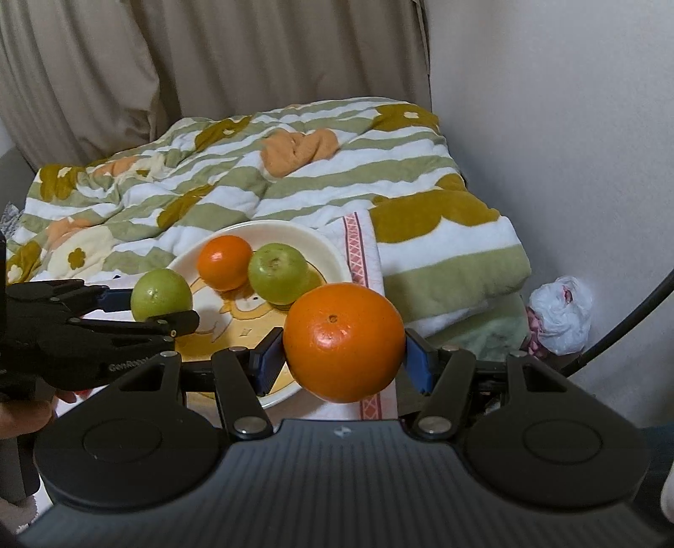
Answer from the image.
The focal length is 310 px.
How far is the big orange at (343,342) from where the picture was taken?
112 mm from the camera.

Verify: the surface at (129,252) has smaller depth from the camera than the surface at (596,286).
no

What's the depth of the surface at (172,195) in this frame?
That's 787 mm.

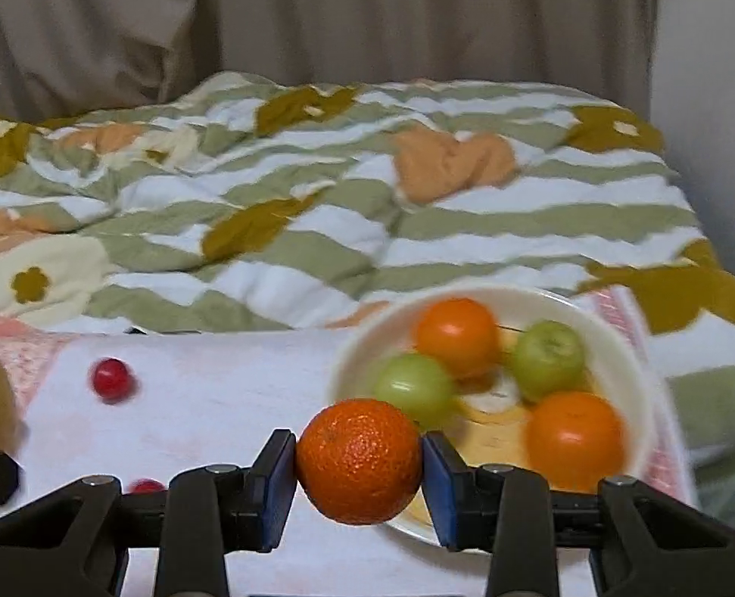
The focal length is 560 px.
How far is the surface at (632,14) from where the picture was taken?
1099 mm from the camera.

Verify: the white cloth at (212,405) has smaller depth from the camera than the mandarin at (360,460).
no

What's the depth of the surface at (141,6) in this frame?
That's 1151 mm.

